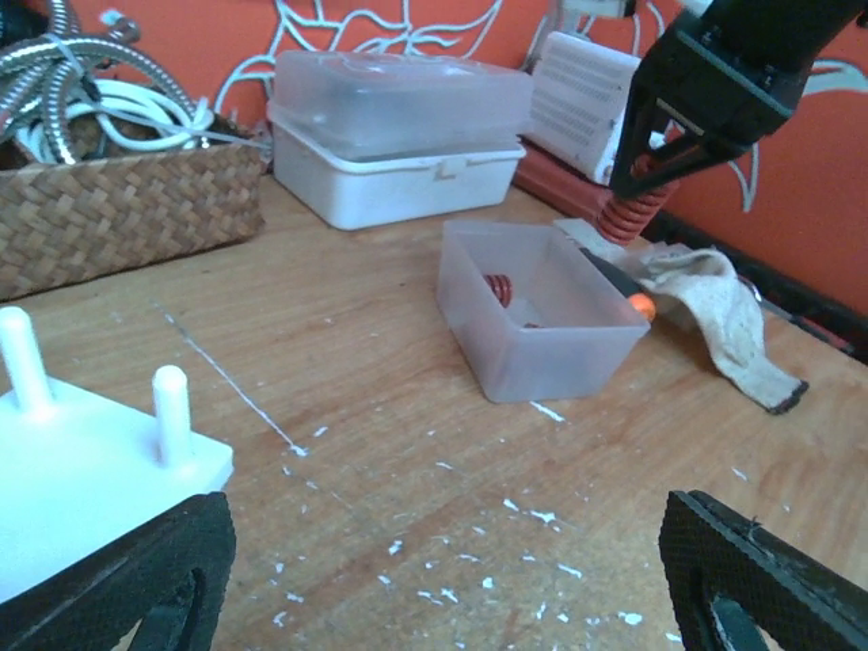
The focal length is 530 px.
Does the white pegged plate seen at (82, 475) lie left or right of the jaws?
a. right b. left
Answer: b.
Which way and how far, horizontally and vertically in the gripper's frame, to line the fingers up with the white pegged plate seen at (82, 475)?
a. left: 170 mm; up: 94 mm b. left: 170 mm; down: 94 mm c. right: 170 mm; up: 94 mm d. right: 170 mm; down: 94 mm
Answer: b.
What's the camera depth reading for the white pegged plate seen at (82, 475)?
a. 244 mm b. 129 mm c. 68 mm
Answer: a.
